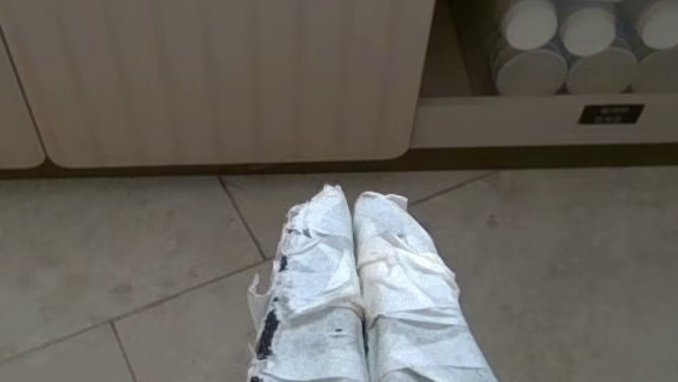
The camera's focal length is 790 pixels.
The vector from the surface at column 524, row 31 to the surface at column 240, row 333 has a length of 44.4 centimetres.
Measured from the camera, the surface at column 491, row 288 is 88.0 centimetres away.
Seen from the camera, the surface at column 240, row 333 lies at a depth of 81.9 centimetres.
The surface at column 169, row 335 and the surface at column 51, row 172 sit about 27.9 centimetres from each other.
